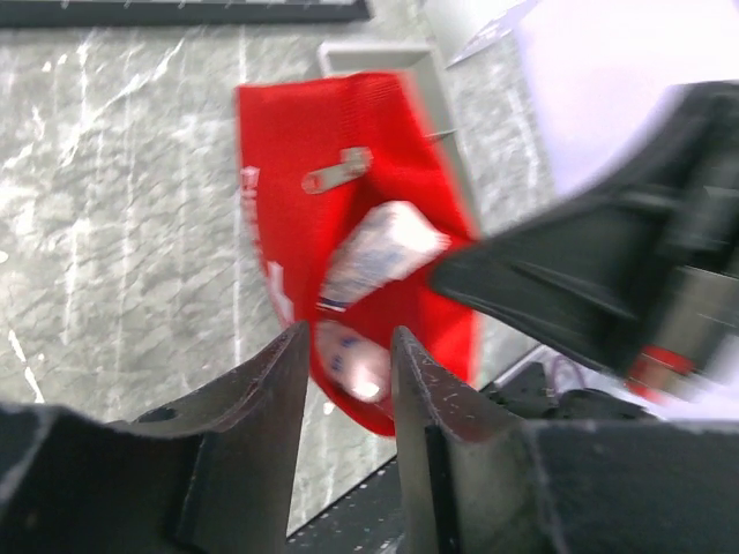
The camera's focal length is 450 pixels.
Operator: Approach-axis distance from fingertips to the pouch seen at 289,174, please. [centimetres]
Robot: 8.2
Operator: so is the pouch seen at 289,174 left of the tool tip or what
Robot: Yes
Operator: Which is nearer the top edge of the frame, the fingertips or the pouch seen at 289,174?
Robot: The pouch seen at 289,174
